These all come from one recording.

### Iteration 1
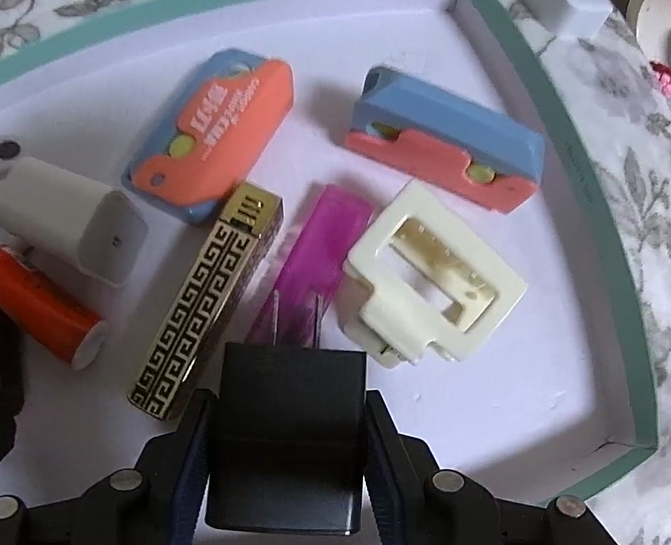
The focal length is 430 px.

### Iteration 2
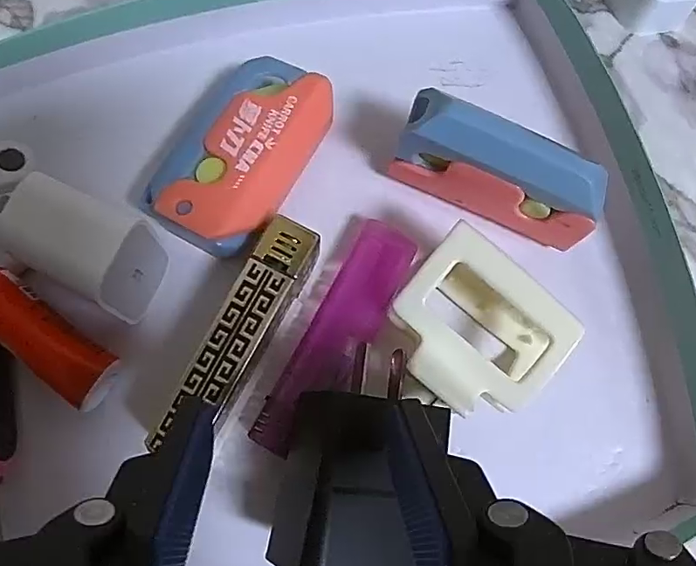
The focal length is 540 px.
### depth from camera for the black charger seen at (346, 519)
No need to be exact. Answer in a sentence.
The black charger seen at (346, 519) is at a depth of 123 mm.

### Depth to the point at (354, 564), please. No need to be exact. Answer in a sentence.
From where the picture was taken, the point at (354, 564) is about 120 mm away.

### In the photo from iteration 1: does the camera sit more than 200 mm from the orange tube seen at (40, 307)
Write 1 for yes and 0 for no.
0

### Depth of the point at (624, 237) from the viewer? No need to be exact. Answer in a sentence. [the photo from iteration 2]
In camera coordinates, the point at (624, 237) has a depth of 188 mm.

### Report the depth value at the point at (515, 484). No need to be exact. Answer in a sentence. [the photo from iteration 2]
The image puts the point at (515, 484) at a depth of 167 mm.

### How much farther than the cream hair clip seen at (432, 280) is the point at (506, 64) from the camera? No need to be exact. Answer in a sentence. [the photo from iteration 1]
Relative to the cream hair clip seen at (432, 280), the point at (506, 64) is further back by 24 mm.

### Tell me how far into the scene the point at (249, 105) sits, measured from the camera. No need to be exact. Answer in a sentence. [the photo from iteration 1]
The point at (249, 105) lies at roughly 141 mm from the camera.

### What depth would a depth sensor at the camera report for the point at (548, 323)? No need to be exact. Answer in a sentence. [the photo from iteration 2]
The distance between the camera and the point at (548, 323) comes out to 149 mm.

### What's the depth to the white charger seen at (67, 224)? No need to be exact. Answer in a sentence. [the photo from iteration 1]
The white charger seen at (67, 224) lies at roughly 104 mm from the camera.

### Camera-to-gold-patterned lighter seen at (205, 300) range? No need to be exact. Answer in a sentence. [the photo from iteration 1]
The gold-patterned lighter seen at (205, 300) lies at roughly 125 mm from the camera.

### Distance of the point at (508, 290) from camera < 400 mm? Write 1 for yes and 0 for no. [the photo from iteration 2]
1

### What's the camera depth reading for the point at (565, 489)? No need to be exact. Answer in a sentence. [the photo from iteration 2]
The z-distance from the camera to the point at (565, 489) is 168 mm.

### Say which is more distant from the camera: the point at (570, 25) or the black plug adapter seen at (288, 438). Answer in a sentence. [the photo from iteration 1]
For the point at (570, 25) versus the black plug adapter seen at (288, 438), the deeper object is the point at (570, 25).

